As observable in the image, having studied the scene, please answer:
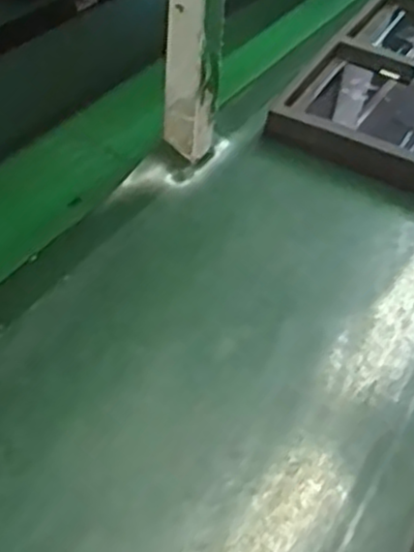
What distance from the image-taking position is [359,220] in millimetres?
757

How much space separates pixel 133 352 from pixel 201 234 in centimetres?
15.5

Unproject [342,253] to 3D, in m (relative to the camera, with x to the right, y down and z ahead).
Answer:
(0.133, -0.023, 0.716)

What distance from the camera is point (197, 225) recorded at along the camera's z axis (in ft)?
2.363

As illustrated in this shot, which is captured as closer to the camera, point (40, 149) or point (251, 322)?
point (251, 322)

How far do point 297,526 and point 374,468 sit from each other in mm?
81

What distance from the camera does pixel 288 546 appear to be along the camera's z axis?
1.669ft

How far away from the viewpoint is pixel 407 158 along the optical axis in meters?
0.784

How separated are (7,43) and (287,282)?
1.740ft

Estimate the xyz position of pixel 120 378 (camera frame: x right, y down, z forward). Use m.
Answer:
(-0.069, 0.081, 0.594)

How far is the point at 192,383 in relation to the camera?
0.596 meters

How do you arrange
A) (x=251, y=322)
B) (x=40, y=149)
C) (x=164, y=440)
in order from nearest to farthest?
(x=164, y=440), (x=251, y=322), (x=40, y=149)

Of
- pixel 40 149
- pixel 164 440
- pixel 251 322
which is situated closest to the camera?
pixel 164 440

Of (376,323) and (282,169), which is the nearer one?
(376,323)

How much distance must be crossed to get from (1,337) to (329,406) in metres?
0.267

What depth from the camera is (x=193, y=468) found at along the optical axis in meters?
0.543

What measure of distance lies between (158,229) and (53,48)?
0.386 m

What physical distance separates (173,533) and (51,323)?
0.202 metres

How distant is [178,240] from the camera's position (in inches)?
27.60

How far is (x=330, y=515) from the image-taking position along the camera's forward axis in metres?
0.527

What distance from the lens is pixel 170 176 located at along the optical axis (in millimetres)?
754

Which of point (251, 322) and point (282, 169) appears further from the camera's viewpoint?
point (282, 169)

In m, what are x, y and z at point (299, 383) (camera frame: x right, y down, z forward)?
(0.075, 0.086, 0.598)
